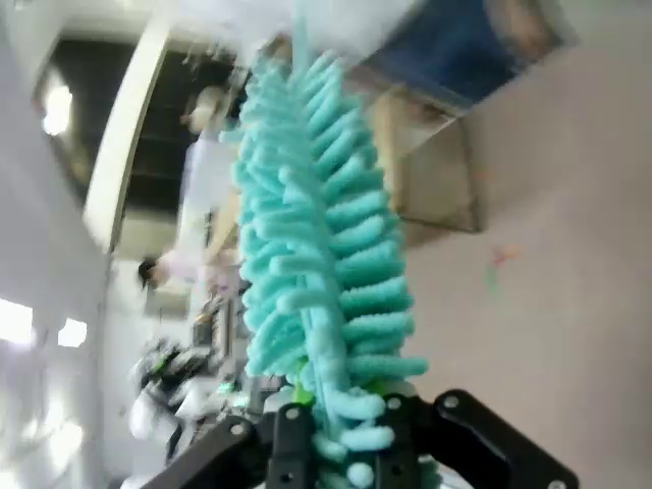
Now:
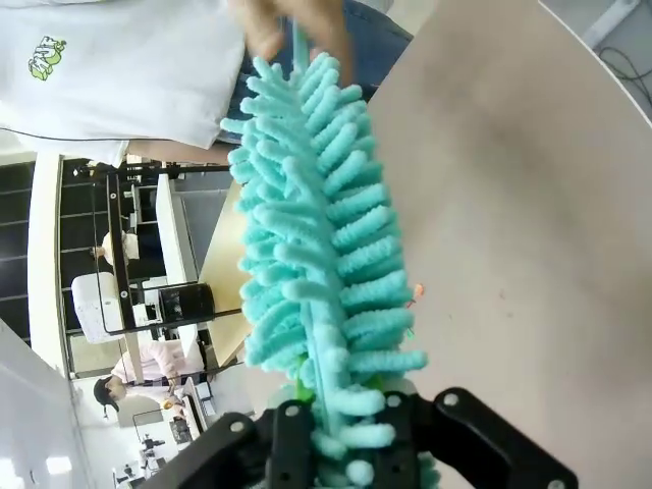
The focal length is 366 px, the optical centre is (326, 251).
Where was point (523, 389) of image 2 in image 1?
[576, 365]
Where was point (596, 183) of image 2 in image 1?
out of view
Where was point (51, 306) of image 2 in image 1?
[114, 184]
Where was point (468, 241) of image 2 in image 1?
[571, 220]
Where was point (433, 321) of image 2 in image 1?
[516, 282]
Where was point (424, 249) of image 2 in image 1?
[529, 215]
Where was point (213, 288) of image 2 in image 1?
hidden
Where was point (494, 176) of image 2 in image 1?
[610, 172]
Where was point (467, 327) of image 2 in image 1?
[546, 295]
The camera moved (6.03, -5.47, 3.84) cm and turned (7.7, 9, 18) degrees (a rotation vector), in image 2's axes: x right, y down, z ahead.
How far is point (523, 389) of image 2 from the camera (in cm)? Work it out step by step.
Match in image 1: (576, 365)
Lens distortion: too large to triangulate
Depth by eye ≈ 33.0 cm
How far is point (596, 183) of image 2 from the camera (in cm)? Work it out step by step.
Match in image 1: out of view, so can't triangulate
Depth by eye ≈ 24.8 cm
